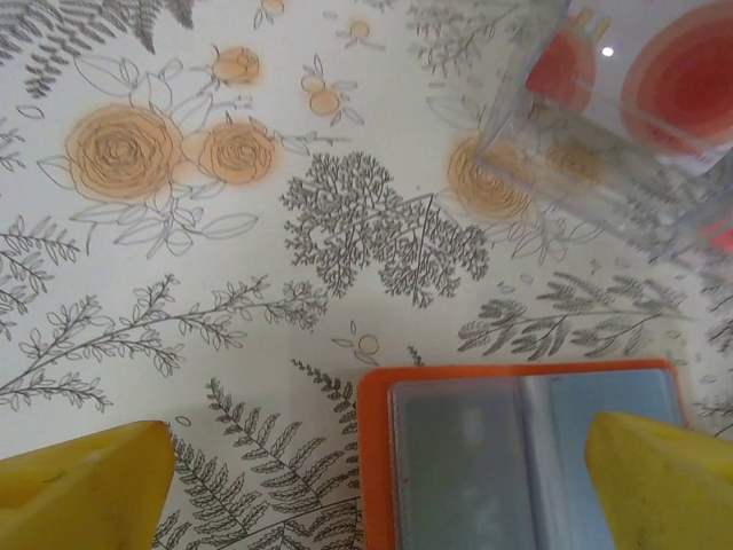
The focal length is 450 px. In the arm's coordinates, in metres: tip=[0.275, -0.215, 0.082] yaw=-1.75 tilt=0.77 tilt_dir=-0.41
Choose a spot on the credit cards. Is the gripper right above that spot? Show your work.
Credit cards: at (653, 69)
Spot straight below the gripper: (353, 432)
Gap right in the image ≈ 0.110 m
Gap up in the image ≈ 0.125 m
Image right, in the arm's axes = (cos(yaw), sin(yaw)) = (cos(-1.75), sin(-1.75)) = (-0.178, -0.984)
Image up, in the arm's axes = (-sin(yaw), cos(yaw)) = (0.984, -0.178)
Move = gap right · image right + gap up · image up = 0.110 · (-0.178, -0.984) + 0.125 · (0.984, -0.178) = (0.103, -0.130) m
Goal = tip + move = (0.275, -0.215) + (0.103, -0.130) = (0.378, -0.345) m
Length of the move = √(0.103² + (-0.130)²) = 0.166 m
Lined up (within 0.02 m)? 0.166 ≥ 0.02, so no
